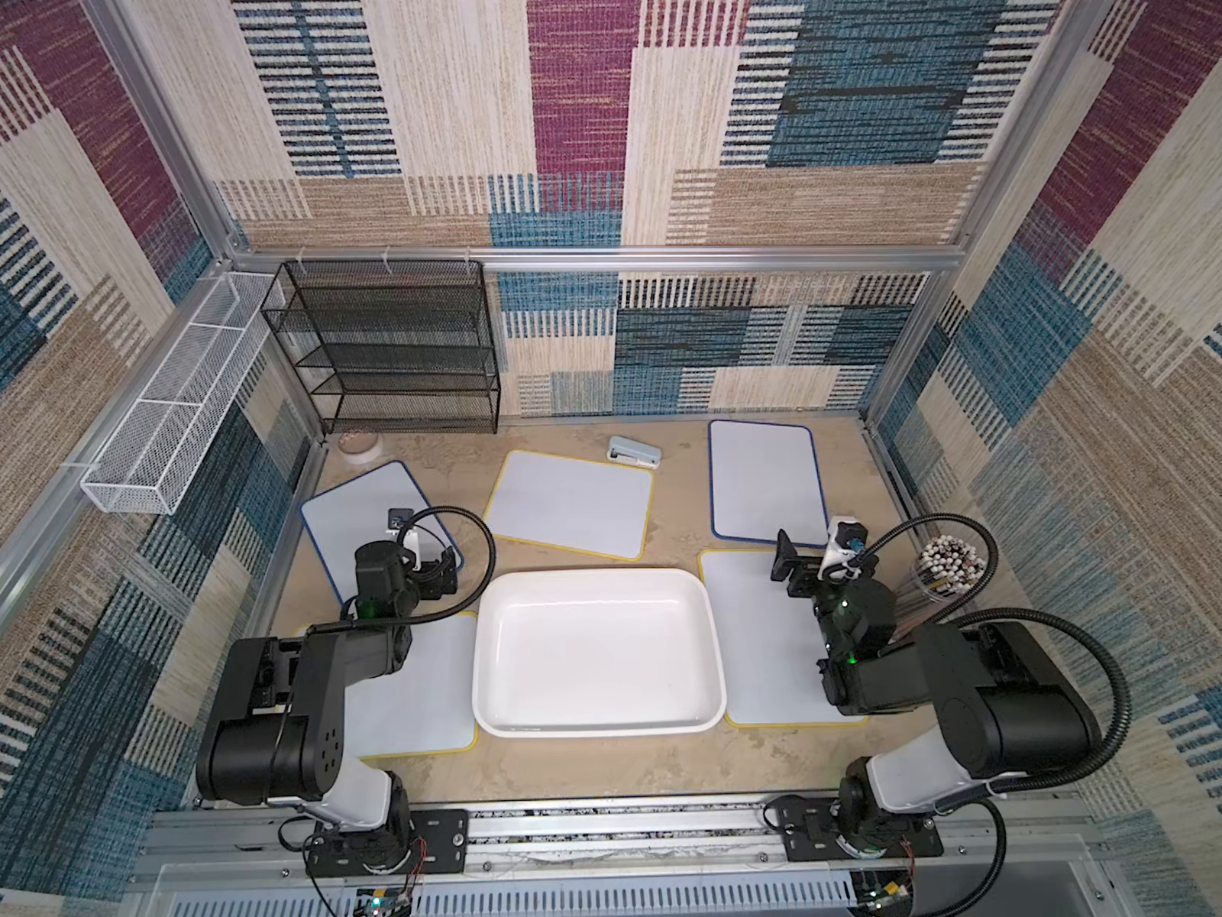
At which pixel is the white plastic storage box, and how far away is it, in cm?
(602, 653), 89.9 cm
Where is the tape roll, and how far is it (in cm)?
(355, 442), 119.9 cm
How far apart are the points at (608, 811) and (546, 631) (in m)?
0.268
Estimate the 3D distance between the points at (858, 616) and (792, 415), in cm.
66.2
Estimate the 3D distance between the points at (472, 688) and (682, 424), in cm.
70.4
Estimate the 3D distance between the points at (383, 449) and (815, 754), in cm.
93.2
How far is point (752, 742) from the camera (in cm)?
83.1
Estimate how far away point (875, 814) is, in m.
0.648
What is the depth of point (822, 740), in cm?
83.5
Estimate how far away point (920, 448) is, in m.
1.115
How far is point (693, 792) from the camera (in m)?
0.794
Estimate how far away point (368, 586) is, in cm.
73.1
